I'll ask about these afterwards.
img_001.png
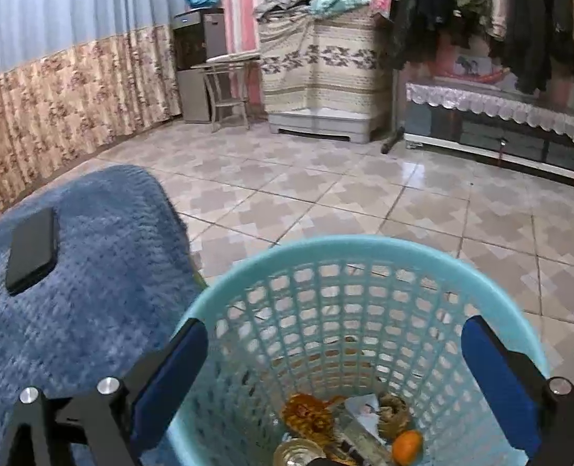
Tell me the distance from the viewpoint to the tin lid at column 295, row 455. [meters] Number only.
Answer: 0.31
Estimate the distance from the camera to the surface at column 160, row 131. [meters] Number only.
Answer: 2.69
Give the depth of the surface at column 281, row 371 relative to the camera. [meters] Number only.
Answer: 0.33
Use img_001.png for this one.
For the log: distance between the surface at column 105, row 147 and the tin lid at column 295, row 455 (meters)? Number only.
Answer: 2.87
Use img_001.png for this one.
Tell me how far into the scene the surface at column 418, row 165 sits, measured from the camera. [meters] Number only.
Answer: 1.60
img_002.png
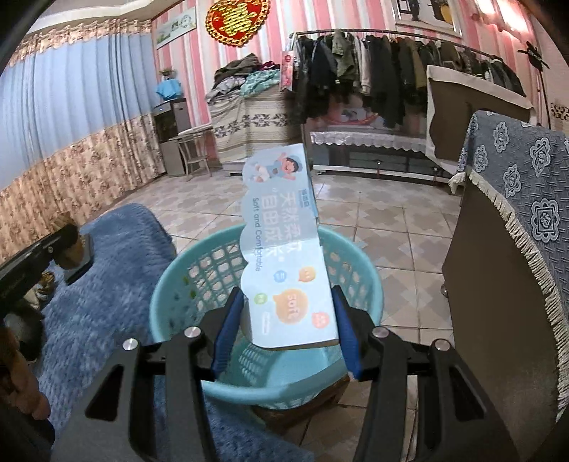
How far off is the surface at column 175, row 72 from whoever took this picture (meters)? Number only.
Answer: 2.09
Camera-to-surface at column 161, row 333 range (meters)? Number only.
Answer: 0.17
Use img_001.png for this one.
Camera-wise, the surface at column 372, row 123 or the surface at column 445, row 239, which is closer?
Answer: surface at column 445, row 239
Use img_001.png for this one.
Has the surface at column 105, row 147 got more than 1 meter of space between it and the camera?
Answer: Yes
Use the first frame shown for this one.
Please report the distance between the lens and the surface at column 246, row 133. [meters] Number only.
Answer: 2.30
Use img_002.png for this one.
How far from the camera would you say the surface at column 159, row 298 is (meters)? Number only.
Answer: 0.21
